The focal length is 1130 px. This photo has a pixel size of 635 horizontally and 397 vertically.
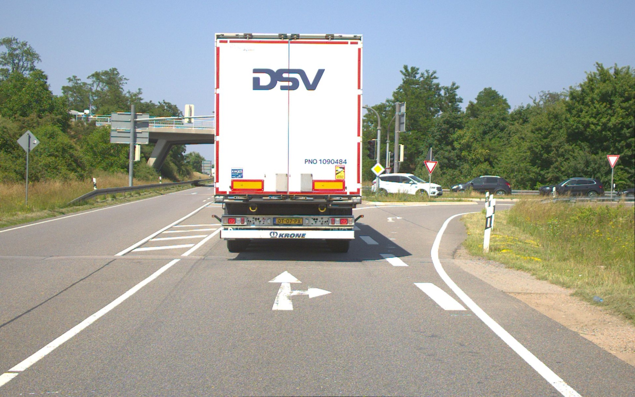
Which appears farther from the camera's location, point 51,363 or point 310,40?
point 310,40

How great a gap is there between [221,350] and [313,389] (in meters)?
1.90

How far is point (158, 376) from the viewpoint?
8519mm

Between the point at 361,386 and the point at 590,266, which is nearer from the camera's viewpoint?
the point at 361,386

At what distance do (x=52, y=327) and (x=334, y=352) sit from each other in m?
3.12

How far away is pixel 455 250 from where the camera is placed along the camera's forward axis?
2396cm

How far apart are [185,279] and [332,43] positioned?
5284mm

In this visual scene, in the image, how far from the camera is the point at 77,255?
21.0 meters

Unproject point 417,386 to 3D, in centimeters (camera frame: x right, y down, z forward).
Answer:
(75, 139, 829)

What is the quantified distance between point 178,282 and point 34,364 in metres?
6.69

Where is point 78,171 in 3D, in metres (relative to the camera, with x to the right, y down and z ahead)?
(-14.38, -1.40, 68.76)

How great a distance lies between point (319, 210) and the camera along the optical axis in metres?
21.4

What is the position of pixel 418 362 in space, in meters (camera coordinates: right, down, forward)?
(0.84, 1.36, 9.24)

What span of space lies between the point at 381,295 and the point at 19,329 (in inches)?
195

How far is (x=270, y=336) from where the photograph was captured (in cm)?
1083

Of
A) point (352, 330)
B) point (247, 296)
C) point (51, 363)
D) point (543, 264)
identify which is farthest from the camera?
point (543, 264)

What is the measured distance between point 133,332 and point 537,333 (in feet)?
12.8

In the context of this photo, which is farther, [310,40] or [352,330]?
[310,40]

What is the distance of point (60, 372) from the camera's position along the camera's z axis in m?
8.64

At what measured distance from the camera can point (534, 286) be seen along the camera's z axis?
15746 millimetres

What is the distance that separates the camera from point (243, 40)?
19306 mm

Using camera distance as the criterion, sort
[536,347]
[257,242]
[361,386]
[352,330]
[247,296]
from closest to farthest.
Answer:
[361,386], [536,347], [352,330], [247,296], [257,242]

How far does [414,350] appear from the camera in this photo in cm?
1004
